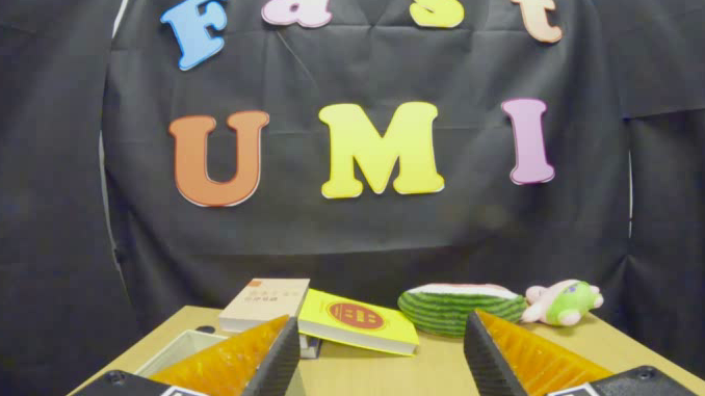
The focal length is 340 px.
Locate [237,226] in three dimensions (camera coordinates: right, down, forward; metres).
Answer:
(-0.358, 0.100, 1.017)

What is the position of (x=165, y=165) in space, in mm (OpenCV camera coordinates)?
(-629, -120, 1021)

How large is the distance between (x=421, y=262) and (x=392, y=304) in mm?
177

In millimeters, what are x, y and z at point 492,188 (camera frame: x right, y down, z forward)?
(431, -33, 992)

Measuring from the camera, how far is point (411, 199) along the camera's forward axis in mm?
1008

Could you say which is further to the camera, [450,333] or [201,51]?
[201,51]

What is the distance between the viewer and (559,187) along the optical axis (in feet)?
3.23

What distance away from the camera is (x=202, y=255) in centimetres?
101.5

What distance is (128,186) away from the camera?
3.230 feet

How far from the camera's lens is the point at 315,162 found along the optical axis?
1.02 metres

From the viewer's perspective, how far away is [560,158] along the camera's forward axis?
980 millimetres

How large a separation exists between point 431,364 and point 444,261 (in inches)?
17.22

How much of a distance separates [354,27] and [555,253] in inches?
43.52

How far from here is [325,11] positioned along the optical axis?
100.3 centimetres

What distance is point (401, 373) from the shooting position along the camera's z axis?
59.6 centimetres

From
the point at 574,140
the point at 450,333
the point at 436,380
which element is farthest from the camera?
the point at 574,140

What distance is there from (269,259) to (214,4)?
1083 millimetres

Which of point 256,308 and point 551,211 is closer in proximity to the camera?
point 256,308

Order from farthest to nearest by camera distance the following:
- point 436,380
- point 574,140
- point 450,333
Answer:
point 574,140 > point 450,333 > point 436,380

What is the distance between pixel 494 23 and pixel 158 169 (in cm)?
129.0

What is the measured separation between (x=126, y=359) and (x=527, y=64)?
1.53m

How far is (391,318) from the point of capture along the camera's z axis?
30.58 inches

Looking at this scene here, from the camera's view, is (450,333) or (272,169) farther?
(272,169)
